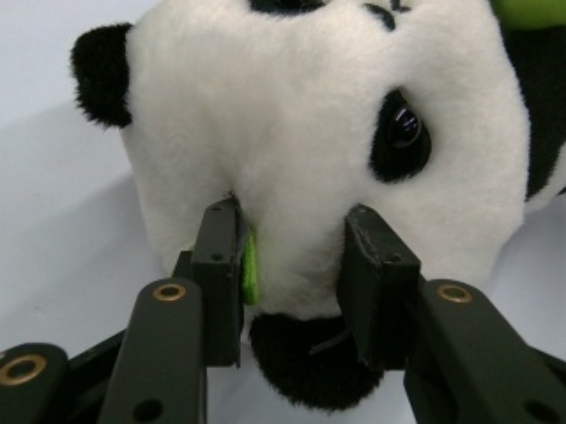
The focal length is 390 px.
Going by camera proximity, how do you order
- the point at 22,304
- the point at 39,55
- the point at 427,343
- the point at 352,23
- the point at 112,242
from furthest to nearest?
the point at 39,55 → the point at 112,242 → the point at 22,304 → the point at 352,23 → the point at 427,343

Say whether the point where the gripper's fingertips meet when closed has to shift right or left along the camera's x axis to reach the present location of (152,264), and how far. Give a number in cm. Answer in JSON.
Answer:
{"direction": "left", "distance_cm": 5.2}

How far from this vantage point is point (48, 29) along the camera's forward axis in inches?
8.12

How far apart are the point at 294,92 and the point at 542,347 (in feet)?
0.574

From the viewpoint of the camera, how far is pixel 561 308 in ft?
0.689

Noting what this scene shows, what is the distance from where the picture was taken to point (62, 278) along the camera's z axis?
0.428ft

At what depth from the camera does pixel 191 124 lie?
0.389ft

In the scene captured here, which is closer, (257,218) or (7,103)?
(257,218)

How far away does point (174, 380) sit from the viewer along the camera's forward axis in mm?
50

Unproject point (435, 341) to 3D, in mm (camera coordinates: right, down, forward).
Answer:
(24, 21, 63)

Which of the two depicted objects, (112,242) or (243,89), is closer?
(243,89)

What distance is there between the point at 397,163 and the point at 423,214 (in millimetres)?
18

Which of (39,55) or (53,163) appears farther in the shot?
(39,55)

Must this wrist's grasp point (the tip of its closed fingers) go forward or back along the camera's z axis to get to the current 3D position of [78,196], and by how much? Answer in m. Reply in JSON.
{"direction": "forward", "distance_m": 0.038}

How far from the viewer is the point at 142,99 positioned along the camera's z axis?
0.392ft

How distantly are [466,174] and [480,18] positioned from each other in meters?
0.042

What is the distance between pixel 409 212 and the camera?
0.399 feet

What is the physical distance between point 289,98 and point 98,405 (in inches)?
3.26

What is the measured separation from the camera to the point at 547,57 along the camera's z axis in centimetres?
13.7

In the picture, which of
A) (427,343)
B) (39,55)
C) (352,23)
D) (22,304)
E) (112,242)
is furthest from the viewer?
(39,55)

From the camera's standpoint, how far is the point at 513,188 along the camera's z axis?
11.9cm

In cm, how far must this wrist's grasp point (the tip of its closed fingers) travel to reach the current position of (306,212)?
1.0

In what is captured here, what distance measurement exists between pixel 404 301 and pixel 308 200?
0.138ft

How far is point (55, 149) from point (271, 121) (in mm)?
111

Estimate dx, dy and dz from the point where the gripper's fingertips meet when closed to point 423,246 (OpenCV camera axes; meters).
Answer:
(0.043, 0.003, 0.010)

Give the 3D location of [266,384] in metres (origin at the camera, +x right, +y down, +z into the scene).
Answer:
(-0.006, 0.060, 0.134)

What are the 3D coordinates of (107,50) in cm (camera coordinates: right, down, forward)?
(-5.7, -5.2, 12.0)
